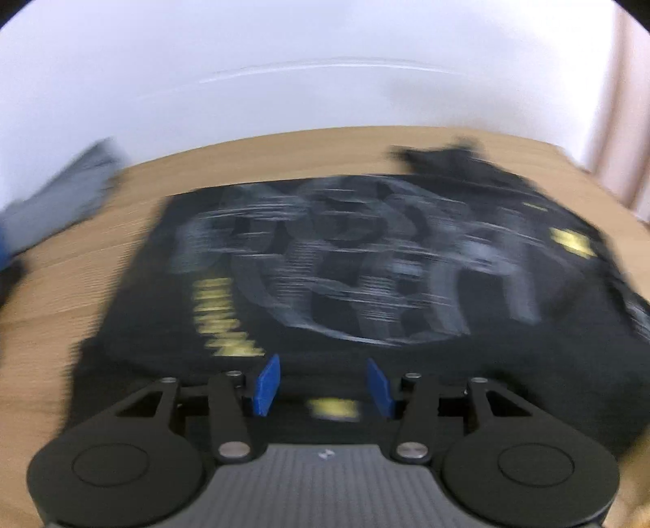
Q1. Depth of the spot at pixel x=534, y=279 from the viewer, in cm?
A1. 30.0 cm

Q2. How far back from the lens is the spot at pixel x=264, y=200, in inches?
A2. 15.7 in

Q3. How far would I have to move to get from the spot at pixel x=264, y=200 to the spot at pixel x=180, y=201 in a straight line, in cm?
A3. 14.9 cm

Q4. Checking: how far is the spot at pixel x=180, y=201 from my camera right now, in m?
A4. 0.422 m

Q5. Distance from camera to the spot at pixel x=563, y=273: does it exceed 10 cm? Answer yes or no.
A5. yes

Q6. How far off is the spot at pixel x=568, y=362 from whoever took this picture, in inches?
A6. 8.9 in

